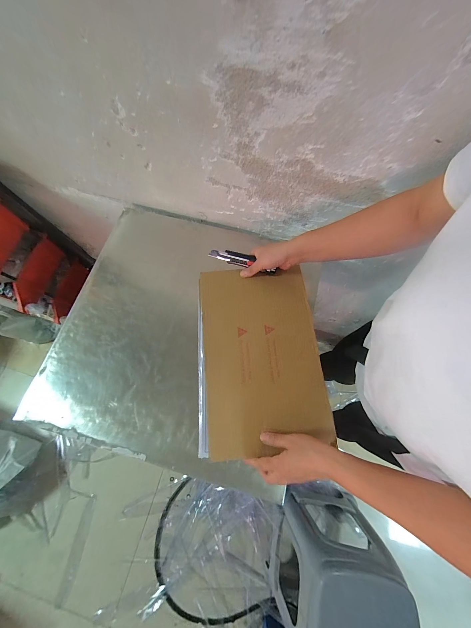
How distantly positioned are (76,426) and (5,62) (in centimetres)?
75.9

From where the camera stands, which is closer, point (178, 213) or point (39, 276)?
point (178, 213)

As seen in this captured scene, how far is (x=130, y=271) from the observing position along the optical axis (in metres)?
0.65

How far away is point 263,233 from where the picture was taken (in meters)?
0.68

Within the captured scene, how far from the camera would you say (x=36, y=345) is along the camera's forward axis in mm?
1646

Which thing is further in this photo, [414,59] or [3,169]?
[3,169]

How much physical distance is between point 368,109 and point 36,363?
7.084ft

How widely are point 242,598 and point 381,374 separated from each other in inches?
58.60

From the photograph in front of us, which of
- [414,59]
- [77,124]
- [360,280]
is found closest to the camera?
[414,59]

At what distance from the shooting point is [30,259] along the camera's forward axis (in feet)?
3.46

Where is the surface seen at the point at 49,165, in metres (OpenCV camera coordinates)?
(-0.569, -0.454, 0.702)

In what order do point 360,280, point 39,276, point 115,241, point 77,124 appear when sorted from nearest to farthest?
point 77,124
point 115,241
point 360,280
point 39,276

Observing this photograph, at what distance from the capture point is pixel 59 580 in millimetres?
1186

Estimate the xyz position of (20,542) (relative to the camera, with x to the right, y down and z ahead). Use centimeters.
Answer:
(-111.4, 118.7, 118.9)

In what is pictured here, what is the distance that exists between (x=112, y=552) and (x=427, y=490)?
1.56 metres

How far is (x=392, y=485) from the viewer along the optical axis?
1.019 ft

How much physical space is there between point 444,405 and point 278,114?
0.49 metres

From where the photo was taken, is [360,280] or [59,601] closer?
[360,280]

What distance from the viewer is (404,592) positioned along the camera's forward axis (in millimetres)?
686

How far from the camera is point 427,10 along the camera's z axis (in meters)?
0.27

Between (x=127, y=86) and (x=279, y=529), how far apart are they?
158.7 cm

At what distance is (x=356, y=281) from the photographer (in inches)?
30.91

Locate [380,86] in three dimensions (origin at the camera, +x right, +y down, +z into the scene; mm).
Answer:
(215, -335, 339)
